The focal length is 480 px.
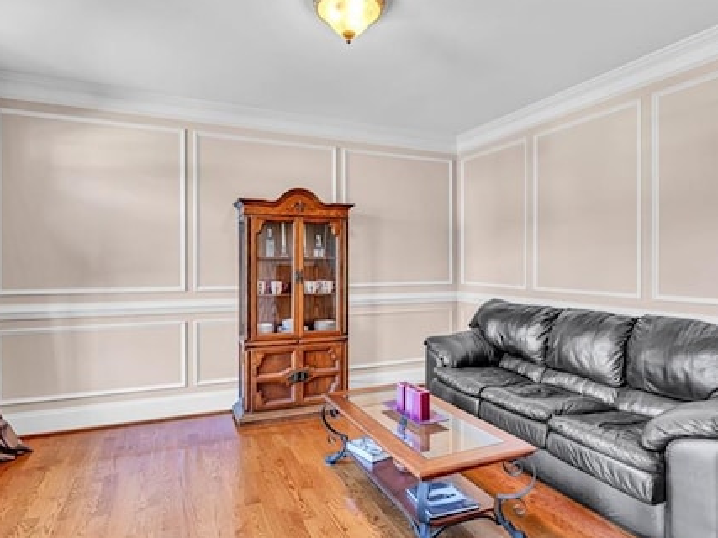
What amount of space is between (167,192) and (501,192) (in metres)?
3.03

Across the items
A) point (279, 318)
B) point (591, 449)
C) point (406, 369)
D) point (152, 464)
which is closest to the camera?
point (591, 449)

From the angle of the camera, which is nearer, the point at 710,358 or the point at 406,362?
the point at 710,358

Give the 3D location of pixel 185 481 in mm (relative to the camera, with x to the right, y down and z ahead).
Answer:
(-1030, 1267, 2859)

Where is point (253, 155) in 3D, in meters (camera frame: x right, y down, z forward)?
(-0.95, -1.02, 4.28)

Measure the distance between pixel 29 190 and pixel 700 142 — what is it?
4.62m

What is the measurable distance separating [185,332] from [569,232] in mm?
3289

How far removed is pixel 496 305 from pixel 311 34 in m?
2.66

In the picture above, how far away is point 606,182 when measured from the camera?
3.52 m

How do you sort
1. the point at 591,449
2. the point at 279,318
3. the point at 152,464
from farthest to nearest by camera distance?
the point at 279,318 → the point at 152,464 → the point at 591,449

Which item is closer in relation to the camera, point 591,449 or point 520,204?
point 591,449

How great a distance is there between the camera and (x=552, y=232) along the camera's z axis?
398 centimetres

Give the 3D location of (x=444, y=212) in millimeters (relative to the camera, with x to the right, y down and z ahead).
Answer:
(929, -609, 5102)

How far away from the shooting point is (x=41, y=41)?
2.95 m

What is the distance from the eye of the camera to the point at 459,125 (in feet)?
15.4

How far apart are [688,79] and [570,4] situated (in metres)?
1.10

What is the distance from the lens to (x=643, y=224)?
3.26 metres

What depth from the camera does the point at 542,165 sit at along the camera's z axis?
4081 mm

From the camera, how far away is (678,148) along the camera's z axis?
3.02 metres

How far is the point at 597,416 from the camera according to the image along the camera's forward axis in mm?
2588

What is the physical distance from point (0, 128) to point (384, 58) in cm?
282

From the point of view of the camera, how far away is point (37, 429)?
3.58 metres

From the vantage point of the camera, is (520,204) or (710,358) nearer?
(710,358)
